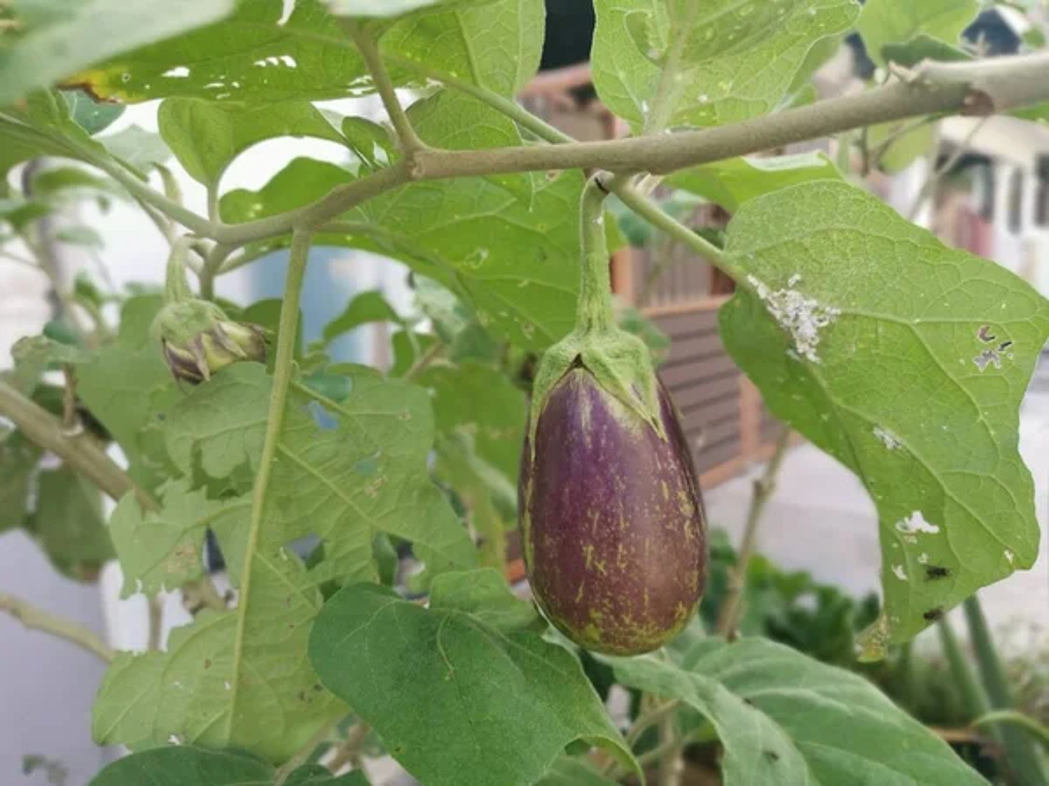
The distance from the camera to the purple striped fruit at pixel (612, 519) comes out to 40.6 cm.
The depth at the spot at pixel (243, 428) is 49.8 cm.
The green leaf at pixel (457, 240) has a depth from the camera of 52.2 cm.
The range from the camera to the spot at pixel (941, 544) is 44.8 cm.
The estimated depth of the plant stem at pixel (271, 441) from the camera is 48.7 cm.
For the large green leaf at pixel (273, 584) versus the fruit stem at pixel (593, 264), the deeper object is the large green leaf.
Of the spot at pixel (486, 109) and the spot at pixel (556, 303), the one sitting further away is the spot at pixel (556, 303).
